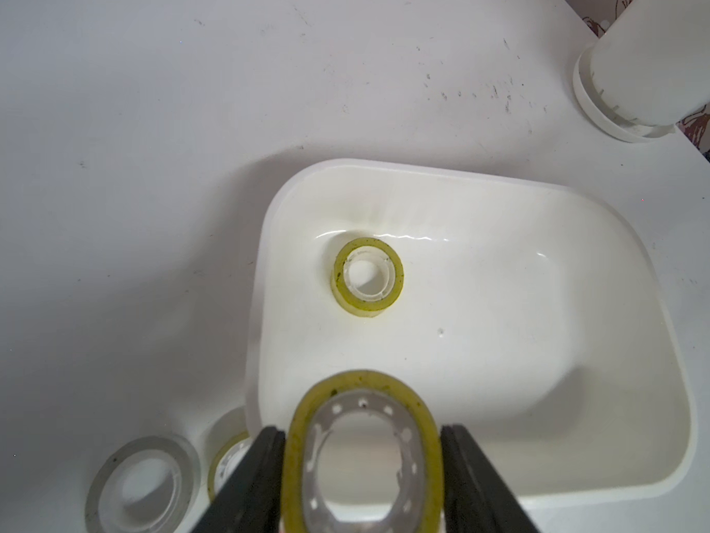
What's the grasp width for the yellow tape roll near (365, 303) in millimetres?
Around 48 millimeters.
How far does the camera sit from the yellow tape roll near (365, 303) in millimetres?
Around 223 millimeters.
